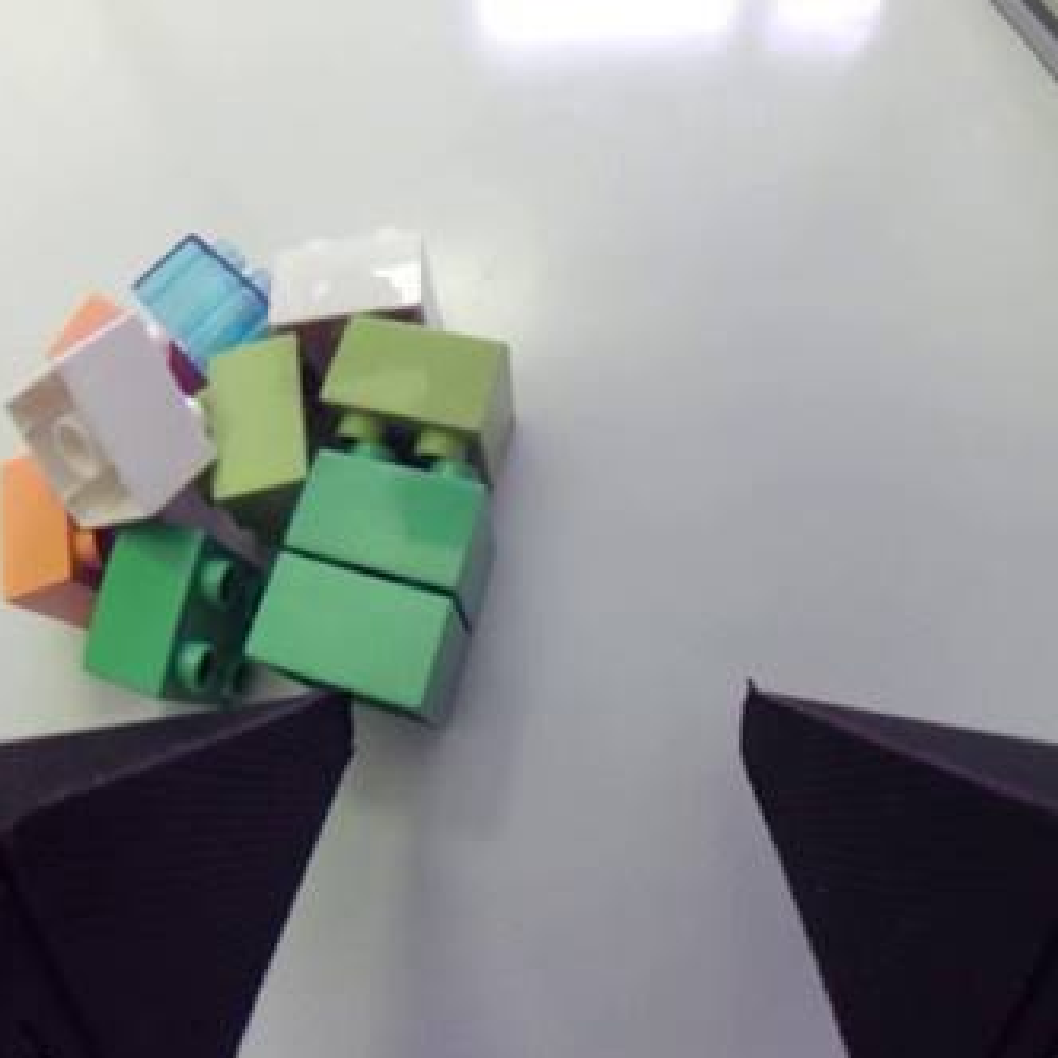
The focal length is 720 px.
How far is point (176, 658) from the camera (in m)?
0.116
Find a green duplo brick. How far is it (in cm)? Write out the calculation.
Position in the image: (364, 635)
Endpoints: (344, 688), (378, 579)
Size in pixels = √((378 − 344)² + (688 − 579)²) = 114 px
Physical size ≈ 1.9 cm
Distance = focal length × physical size / size in pixels = 720 × 1.9 / 114 = 12.0 cm
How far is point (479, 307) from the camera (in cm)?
16.8
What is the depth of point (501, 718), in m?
0.141
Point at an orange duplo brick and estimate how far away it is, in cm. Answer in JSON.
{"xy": [46, 546], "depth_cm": 11.9}
